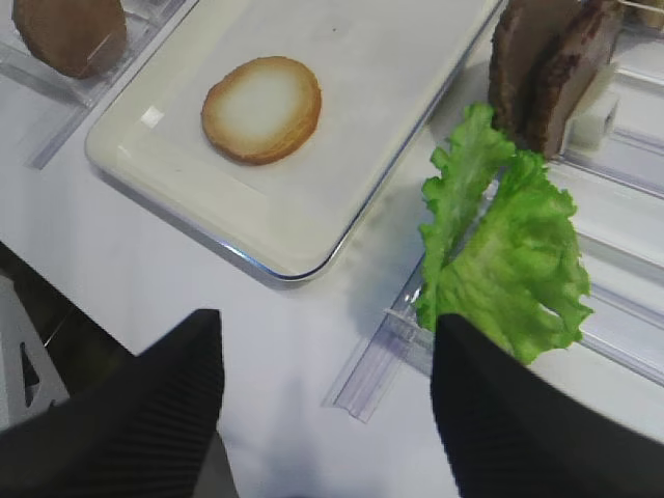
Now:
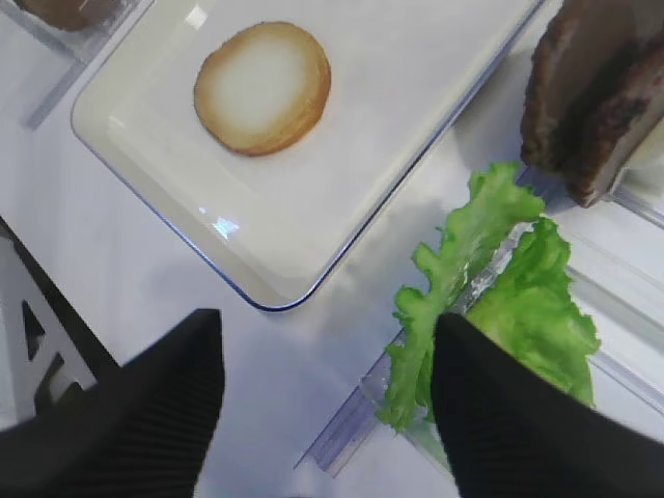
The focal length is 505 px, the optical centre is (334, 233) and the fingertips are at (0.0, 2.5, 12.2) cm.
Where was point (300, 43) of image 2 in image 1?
[294, 70]
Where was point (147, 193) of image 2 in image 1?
[165, 204]
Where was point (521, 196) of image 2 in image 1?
[498, 138]
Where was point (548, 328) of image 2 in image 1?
[535, 213]
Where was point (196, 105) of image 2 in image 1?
[204, 126]
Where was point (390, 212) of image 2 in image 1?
[385, 195]
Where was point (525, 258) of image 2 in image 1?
[510, 176]
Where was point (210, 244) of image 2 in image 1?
[228, 240]
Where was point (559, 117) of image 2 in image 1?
[517, 86]
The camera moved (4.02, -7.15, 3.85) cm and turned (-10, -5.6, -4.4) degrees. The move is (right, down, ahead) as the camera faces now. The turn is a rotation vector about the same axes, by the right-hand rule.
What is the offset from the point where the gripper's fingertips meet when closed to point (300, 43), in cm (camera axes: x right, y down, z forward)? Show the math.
Match in image 1: (294, 70)
Lens distortion: small
With the camera's turn undone = (294, 70) rotated by (10, 5.6, 4.4) degrees = (359, -35)
Shift in y = -35 - 43 = -78 px
Pixels from centre = -35 - 233 = -268 px
Depth = (focal length * move down - pixels from centre * move ahead) / shift = (505 * (-7.15) - (-268) * 3.85) / (-78) = (-3610.75 - (-1031.8)) / (-78) = -2578.95 / (-78) = 33.1 cm
Right of the camera = (x - centre x) * depth / focal length = (300 - 334) * 33.1 / 505 = -2.2 cm
Down from the camera = (y - centre y) * depth / focal length = (43 - 233) * 33.1 / 505 = -12.5 cm
From the fingertips = (right, down, depth) - fingertips = (-2.2, -12.5, 33.1) - (0.0, 2.5, 12.2) = (-2.2, -15.0, 20.9) cm
Between the fingers? no
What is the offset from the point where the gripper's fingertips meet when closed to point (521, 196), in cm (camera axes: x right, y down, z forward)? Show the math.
Match in image 1: (498, 138)
Lens distortion: small
With the camera's turn undone = (498, 138) rotated by (10, 5.6, 4.4) degrees = (575, 53)
Shift in y = 53 - 196 = -143 px
Pixels from centre = 53 - 233 = -180 px
Depth = (focal length * move down - pixels from centre * move ahead) / shift = (505 * (-7.15) - (-180) * 3.85) / (-143) = (-3610.75 - (-693)) / (-143) = -2917.75 / (-143) = 20.4 cm
Right of the camera = (x - centre x) * depth / focal length = (521 - 334) * 20.4 / 505 = 7.6 cm
Down from the camera = (y - centre y) * depth / focal length = (196 - 233) * 20.4 / 505 = -1.5 cm
From the fingertips = (right, down, depth) - fingertips = (7.6, -1.5, 20.4) - (0.0, 2.5, 12.2) = (7.6, -4.0, 8.2) cm
Between the fingers? no
